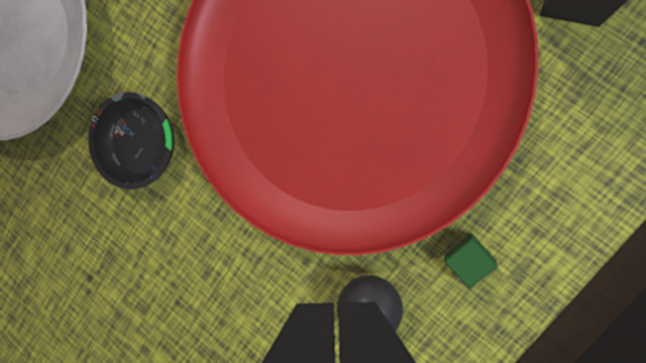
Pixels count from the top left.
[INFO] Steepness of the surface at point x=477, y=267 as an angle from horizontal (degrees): 0
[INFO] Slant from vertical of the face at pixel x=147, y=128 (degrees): 90
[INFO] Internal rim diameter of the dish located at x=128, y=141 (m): 0.059
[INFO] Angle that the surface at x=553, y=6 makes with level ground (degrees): 90
